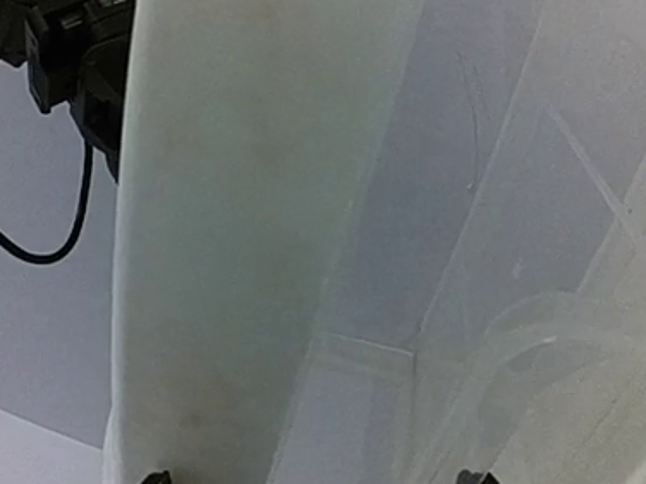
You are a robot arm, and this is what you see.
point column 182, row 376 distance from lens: 8.4 cm
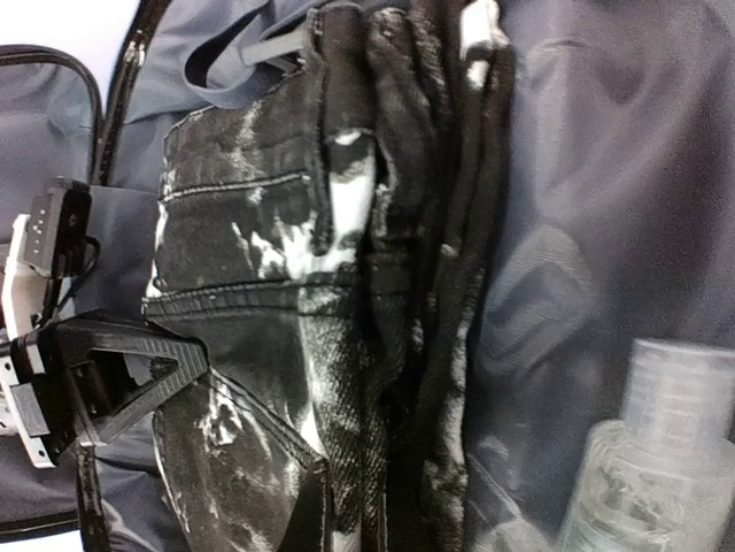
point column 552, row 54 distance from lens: 9.3 cm
